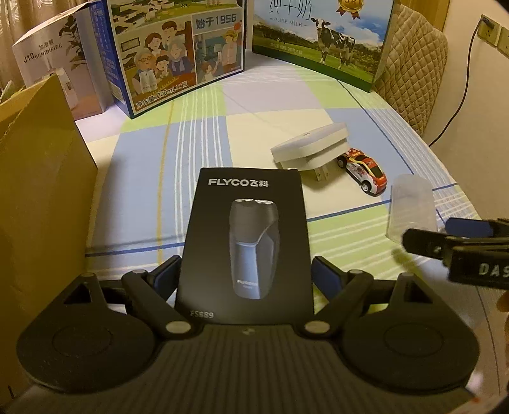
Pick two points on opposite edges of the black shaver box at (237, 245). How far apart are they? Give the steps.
True size ≈ 7.1 cm
Opposite edges: (185, 244), (309, 248)
Size in the image = √((309 − 185)² + (248 − 244)²) = 124 px
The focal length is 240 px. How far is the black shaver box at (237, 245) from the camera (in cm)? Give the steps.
Distance from the camera = focal length × true size ÷ size in the image = 240 × 7.1 ÷ 124 = 13.7 cm
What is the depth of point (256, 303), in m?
0.113
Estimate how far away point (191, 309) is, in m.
0.112
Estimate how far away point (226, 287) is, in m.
0.119
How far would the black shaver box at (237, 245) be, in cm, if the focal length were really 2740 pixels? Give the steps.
Distance from the camera = focal length × true size ÷ size in the image = 2740 × 7.1 ÷ 124 = 156.9 cm
